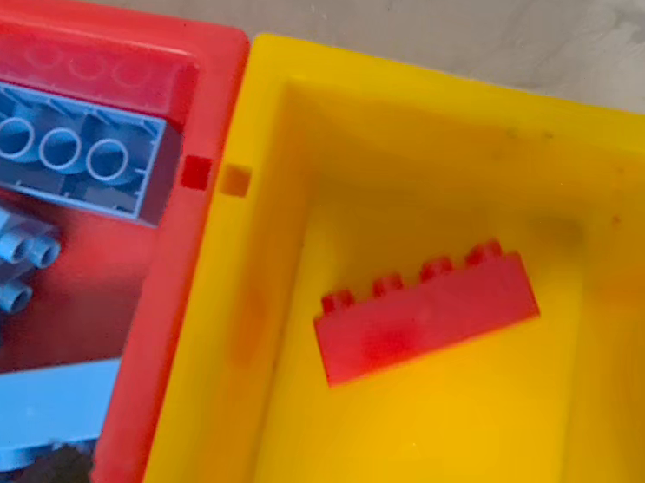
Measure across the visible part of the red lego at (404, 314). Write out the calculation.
Real size ~ 6.2 cm
Endpoints: (319, 344), (526, 273)
Apparent size = sqrt((526 - 319)**2 + (344 - 273)**2) = 219 px
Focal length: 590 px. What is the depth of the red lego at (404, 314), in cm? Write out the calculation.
Distance from the camera = focal length * real size / apparent size = 590 * 6.2 / 219 = 16.7 cm
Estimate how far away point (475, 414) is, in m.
0.189
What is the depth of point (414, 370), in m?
0.191
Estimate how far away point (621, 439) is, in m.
0.149
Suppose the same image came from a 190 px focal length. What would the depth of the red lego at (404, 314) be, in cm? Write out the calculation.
Distance from the camera = focal length * real size / apparent size = 190 * 6.2 / 219 = 5.4 cm
